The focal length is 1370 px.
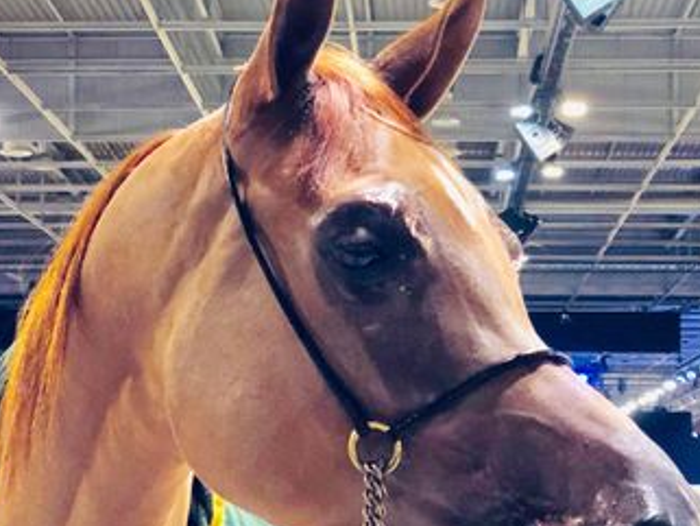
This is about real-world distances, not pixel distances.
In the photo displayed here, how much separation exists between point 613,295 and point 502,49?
1075 centimetres

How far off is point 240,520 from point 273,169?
0.82 m

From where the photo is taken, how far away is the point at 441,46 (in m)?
1.42

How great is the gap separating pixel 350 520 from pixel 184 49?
9864 millimetres

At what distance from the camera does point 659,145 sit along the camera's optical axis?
14.3m

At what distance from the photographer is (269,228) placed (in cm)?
125

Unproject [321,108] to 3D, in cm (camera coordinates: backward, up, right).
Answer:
(-126, 14, -3)

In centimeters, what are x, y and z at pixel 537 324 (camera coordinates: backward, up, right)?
(-1941, -86, 263)

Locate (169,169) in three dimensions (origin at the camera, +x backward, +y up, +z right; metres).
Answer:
(-1.42, 0.10, -0.19)

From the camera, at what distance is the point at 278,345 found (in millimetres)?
1202

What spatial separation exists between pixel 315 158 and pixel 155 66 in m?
9.92

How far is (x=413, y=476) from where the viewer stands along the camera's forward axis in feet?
3.70

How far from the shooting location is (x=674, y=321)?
19518 millimetres

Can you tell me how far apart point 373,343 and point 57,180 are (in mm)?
14777

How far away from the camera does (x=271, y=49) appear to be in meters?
1.23

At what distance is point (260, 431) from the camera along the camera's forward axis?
1193 millimetres

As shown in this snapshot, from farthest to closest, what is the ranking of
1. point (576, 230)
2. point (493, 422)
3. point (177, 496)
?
point (576, 230) > point (177, 496) > point (493, 422)

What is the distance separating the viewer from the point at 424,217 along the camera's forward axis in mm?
1174

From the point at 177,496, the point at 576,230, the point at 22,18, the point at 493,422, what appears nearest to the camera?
the point at 493,422

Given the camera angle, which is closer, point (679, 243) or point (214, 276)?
point (214, 276)

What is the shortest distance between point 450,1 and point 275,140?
273mm

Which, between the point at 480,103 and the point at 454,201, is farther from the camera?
the point at 480,103

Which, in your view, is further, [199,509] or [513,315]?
[199,509]
